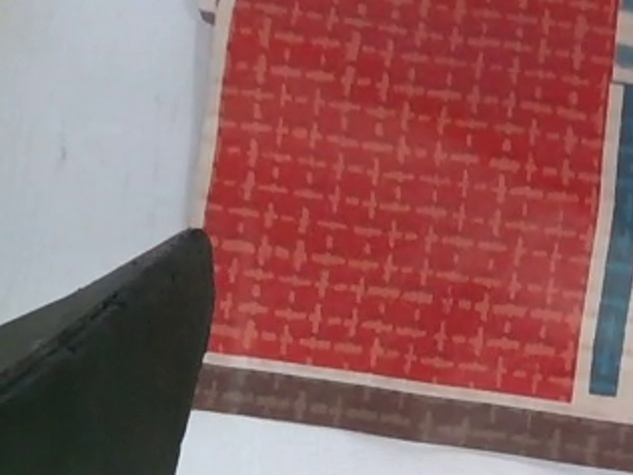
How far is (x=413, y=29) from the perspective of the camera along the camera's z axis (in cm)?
31.7

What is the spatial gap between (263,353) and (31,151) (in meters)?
0.132

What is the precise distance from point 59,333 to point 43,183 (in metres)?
0.260

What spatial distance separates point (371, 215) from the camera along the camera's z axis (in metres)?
0.321

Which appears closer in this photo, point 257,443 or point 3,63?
point 257,443

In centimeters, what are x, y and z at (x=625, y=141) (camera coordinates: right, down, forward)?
(12.5, -3.9, 30.0)

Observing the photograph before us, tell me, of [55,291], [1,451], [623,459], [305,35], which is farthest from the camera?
[55,291]

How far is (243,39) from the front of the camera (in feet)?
1.079

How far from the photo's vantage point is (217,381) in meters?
0.330

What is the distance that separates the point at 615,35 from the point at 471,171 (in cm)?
8.3

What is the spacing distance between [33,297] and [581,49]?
0.250 metres

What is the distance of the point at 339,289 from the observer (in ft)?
1.059

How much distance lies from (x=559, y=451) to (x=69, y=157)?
23.5 cm

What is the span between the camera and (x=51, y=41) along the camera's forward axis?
1.150 ft

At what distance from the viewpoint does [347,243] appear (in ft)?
1.058

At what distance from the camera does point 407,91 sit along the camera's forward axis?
1.036 ft

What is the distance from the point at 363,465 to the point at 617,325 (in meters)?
0.115

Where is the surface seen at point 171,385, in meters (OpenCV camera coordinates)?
(-0.023, 0.024, 0.134)

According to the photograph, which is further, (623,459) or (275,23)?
(275,23)

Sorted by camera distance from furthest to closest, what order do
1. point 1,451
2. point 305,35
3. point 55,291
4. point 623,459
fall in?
point 55,291 → point 305,35 → point 623,459 → point 1,451

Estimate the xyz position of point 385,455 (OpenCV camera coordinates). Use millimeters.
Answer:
(28, 85, 316)

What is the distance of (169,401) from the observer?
13.5cm

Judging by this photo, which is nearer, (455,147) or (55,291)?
(455,147)
